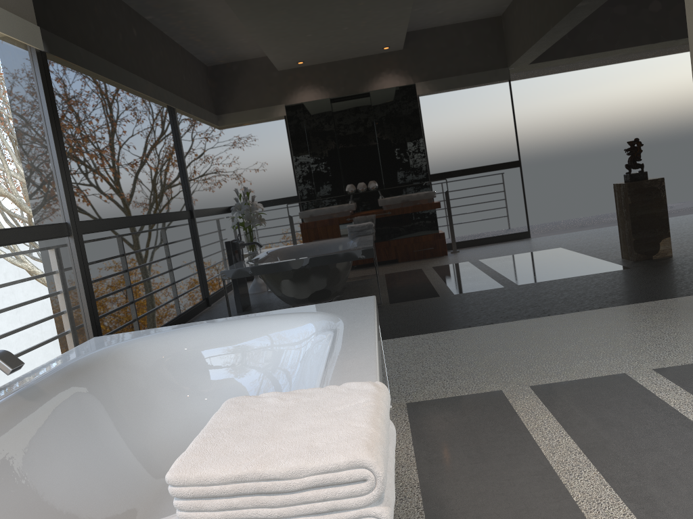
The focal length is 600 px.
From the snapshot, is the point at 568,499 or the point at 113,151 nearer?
the point at 568,499

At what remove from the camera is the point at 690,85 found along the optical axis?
3.69 meters

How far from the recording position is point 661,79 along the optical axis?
12.1ft

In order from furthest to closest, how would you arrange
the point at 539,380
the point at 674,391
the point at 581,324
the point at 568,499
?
the point at 581,324
the point at 539,380
the point at 674,391
the point at 568,499

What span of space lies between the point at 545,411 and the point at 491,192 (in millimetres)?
1756

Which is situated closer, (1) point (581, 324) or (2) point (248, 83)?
(1) point (581, 324)

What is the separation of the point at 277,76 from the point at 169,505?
2650 millimetres

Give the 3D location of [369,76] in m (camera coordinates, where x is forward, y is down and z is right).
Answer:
(3.76, -1.11, 0.15)

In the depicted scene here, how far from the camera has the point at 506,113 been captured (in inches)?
148

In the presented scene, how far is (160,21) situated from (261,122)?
35.2 inches

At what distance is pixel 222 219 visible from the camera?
389 cm

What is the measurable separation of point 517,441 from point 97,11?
351 cm

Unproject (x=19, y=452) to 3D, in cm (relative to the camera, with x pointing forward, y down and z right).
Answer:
(179, 60, -98)

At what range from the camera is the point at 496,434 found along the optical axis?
225 centimetres

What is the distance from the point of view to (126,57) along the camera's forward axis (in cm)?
381

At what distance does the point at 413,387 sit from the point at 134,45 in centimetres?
273

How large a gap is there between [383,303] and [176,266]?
1.38 meters

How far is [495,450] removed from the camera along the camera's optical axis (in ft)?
6.96

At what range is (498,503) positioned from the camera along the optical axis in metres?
1.78

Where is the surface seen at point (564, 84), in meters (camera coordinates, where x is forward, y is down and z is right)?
(3.72, -1.05, 1.35)

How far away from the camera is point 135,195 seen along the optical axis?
12.8 ft

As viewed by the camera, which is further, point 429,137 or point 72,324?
point 72,324

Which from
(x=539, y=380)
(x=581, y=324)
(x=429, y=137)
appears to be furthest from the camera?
(x=429, y=137)
